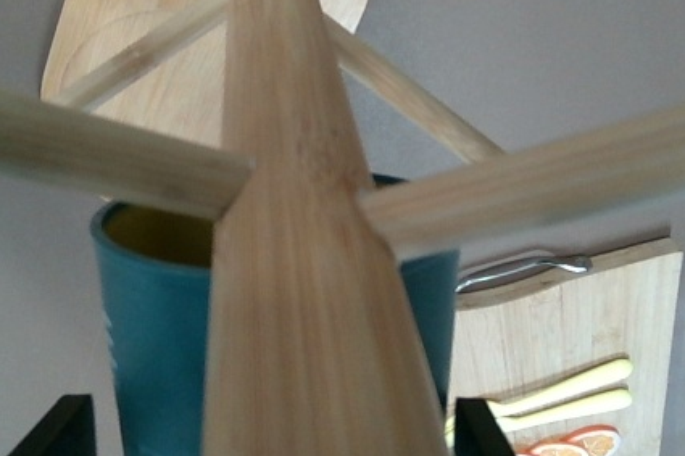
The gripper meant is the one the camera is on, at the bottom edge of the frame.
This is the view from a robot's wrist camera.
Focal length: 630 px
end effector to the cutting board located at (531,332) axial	0.29 m
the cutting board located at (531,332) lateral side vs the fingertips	Right
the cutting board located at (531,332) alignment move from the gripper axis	0.17 m right, 0.06 m down
